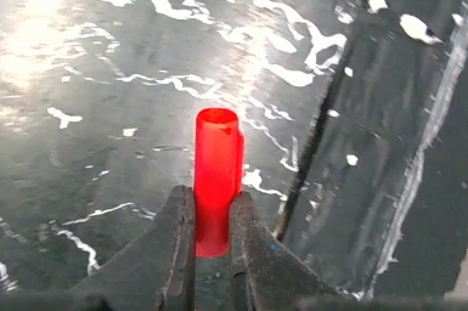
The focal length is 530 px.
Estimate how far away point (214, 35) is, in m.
0.293
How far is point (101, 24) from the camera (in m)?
0.279
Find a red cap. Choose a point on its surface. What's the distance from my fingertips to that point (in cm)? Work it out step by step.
Where the fingertips would meet: at (211, 195), depth ≈ 14.9 cm
Red cap: at (216, 136), depth ≈ 13.1 cm
Ahead = object depth - fingertip depth = 13.1 - 14.9 = -1.8 cm
Right of the fingertips ≈ 0.2 cm
Down from the fingertips ≈ -1.7 cm
Total distance = √(ahead² + right² + down²) = √((-1.8)² + 0.2² + (-1.7)²) = 2.5 cm
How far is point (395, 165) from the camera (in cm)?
32.0
